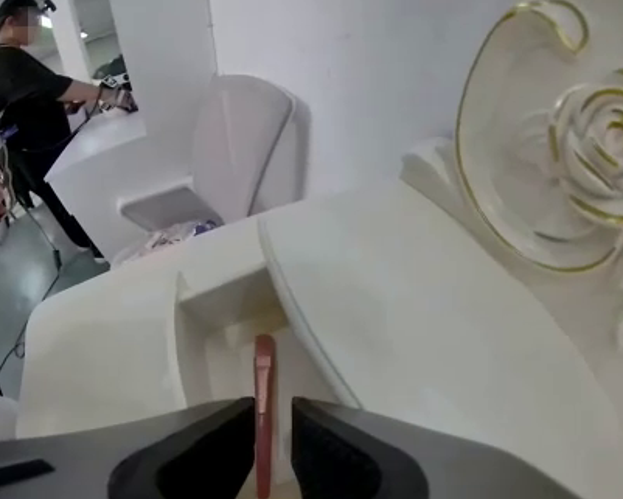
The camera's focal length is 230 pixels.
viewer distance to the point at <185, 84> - 0.57 metres
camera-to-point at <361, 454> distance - 0.06 metres
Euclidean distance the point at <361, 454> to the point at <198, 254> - 0.25 metres
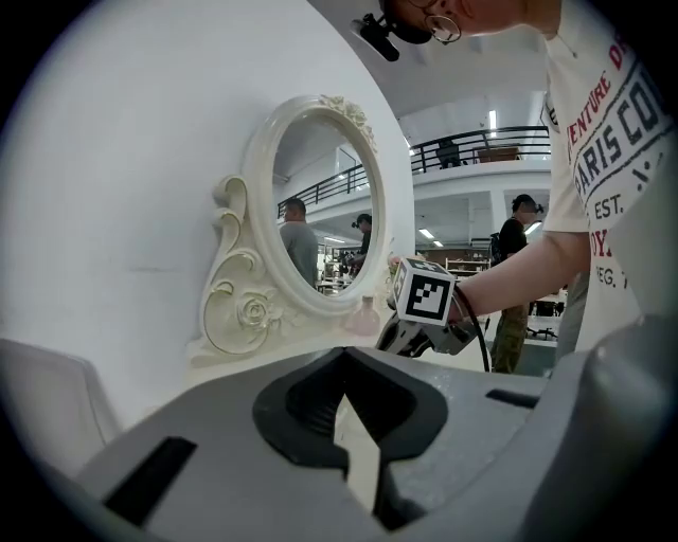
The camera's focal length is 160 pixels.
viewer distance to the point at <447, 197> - 2.62 metres
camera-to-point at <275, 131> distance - 0.26 metres
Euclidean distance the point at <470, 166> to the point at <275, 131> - 3.49 metres
